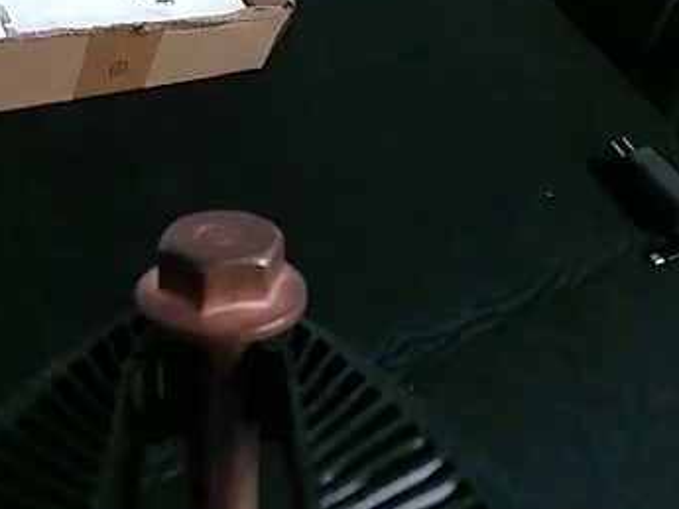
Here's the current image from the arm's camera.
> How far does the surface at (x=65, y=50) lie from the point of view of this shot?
It's about 37.7 cm away.
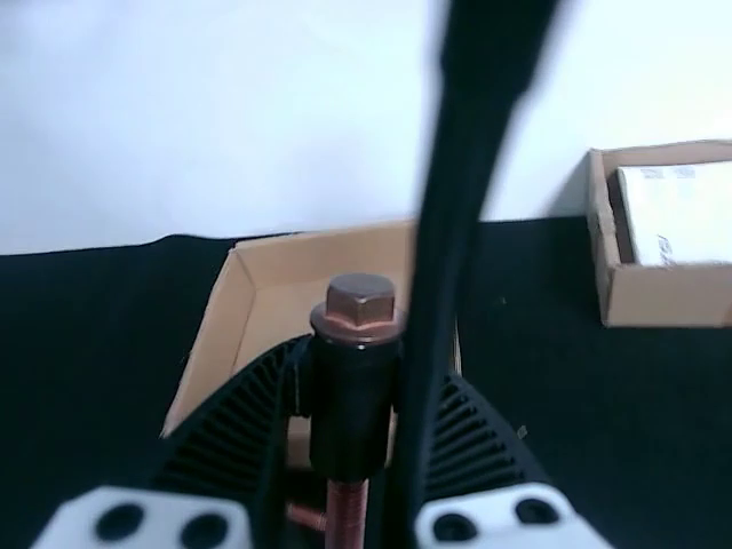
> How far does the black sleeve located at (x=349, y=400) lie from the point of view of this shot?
It's about 11.3 cm away.
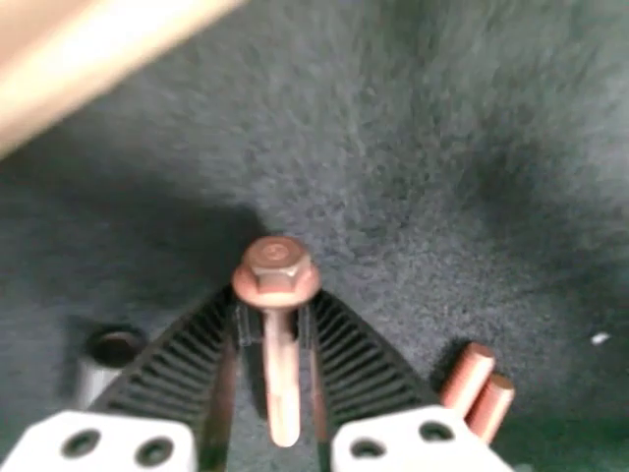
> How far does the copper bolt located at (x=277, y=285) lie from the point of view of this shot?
It's about 10.7 cm away.
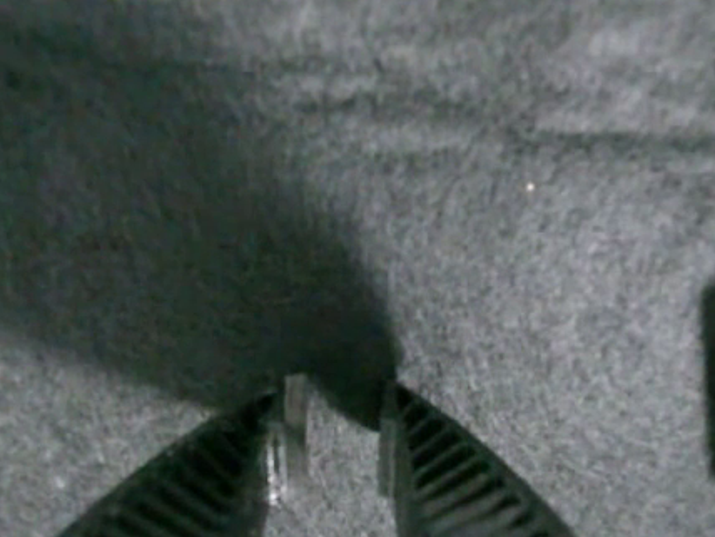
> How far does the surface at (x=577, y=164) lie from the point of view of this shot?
It's about 11.0 cm away.
